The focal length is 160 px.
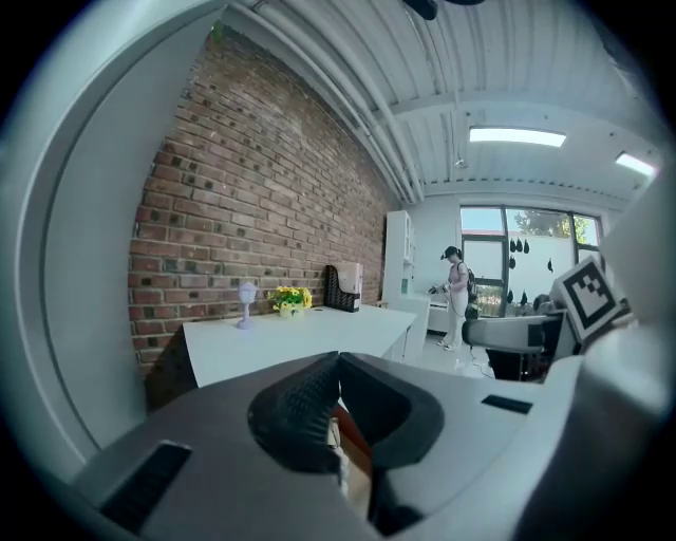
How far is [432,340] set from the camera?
245.2cm

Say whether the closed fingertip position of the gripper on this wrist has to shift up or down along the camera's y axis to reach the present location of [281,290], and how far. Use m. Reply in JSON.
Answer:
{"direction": "down", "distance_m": 0.053}

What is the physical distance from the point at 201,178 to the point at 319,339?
0.852 meters

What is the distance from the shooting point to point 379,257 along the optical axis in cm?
221.7

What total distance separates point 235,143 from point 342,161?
1.049 m

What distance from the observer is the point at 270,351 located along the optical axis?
446mm

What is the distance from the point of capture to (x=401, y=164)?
203.5 cm

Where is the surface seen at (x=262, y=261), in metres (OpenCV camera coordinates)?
(-0.403, -0.044, 0.799)

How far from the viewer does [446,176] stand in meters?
2.551

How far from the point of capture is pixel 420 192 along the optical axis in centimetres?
264.3

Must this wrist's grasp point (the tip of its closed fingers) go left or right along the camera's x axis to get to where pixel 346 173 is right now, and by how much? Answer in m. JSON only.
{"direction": "right", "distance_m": 0.078}

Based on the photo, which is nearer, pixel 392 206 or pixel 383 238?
pixel 383 238

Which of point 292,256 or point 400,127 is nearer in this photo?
point 292,256

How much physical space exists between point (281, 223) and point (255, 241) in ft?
0.663

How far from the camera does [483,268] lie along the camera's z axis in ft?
8.402

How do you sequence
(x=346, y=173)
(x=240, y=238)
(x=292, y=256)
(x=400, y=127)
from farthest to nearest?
(x=400, y=127) > (x=346, y=173) > (x=292, y=256) > (x=240, y=238)

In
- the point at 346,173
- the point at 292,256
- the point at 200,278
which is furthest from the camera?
the point at 346,173

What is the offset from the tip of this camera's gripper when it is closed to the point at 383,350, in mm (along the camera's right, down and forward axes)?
(158, 240, 422)

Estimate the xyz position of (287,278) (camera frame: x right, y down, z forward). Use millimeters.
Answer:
(-307, 52, 944)

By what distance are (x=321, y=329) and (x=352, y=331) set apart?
142mm

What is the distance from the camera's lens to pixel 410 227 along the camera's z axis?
240.6 cm

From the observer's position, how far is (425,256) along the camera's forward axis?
2.967 metres

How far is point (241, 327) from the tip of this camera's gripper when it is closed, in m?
0.633

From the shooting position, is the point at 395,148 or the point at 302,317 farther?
the point at 395,148

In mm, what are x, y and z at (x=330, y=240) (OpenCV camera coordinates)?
(-66, -238, 1268)

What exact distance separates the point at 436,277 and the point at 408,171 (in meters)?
2.001

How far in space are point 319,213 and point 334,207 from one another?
0.207 m
